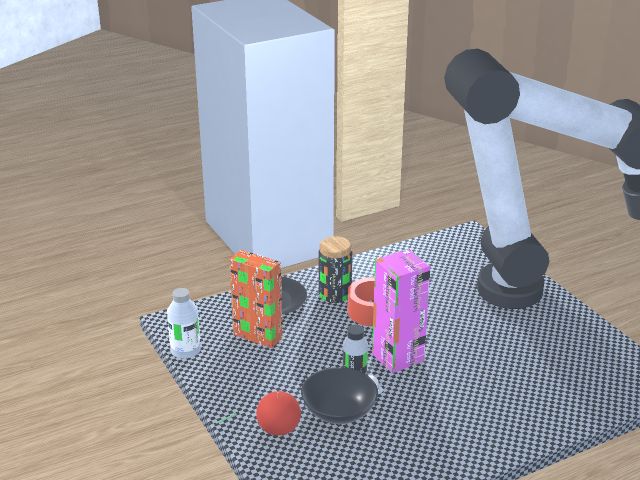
Query: Give me the direct distance from the bowl at (339, 394) to point (563, 273). (in metres) Answer in a sentence.
Result: The distance from the bowl at (339, 394) to point (563, 273) is 1.89 meters.
Query: Checking: how far is point (81, 147) from my camera right now? (in metres) Tell me briefly.
Result: The picture puts point (81, 147) at a depth of 4.35 meters.
Query: Checking: how far is the bottle at (183, 325) from my camera right now? (in metres) Answer in a sentence.
Result: The z-distance from the camera to the bottle at (183, 325) is 1.86 meters.
Query: Next, the distance between the bottle at (183, 325) and the box at (256, 298). (in metres) Answer in a sentence.
Result: The segment joining the bottle at (183, 325) and the box at (256, 298) has a length of 0.14 meters.
